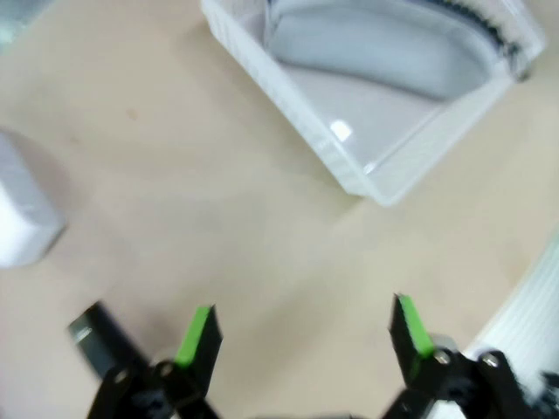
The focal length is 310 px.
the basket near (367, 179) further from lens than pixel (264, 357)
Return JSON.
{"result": false}
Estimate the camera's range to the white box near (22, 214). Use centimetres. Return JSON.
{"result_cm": 17}
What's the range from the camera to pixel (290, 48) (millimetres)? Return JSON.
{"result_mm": 219}
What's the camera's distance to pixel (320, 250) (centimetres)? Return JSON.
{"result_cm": 27}
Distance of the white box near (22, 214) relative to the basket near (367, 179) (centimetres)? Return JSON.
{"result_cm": 24}
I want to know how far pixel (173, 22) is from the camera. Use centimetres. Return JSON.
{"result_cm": 24}
